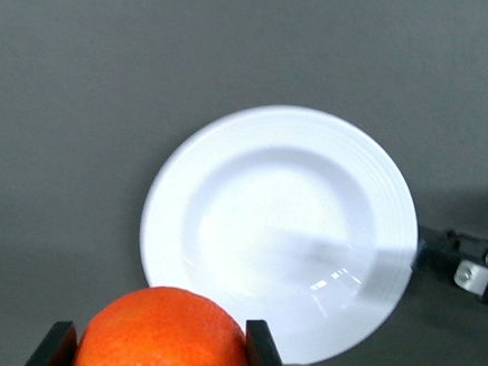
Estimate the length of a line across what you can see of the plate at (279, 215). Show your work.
True span ≈ 21.9 cm
Edge pixels: (169, 157), (402, 291)
Apparent span = √((402 - 169)² + (291 - 157)²) = 269 px
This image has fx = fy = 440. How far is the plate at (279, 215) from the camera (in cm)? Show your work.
Depth = focal length × true span / apparent span = 440 × 21.9 / 269 = 35.8 cm
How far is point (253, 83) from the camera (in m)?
0.35
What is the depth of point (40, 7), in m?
0.35
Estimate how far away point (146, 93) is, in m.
0.36
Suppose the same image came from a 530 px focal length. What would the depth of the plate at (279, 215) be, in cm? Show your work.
Depth = focal length × true span / apparent span = 530 × 21.9 / 269 = 43.1 cm
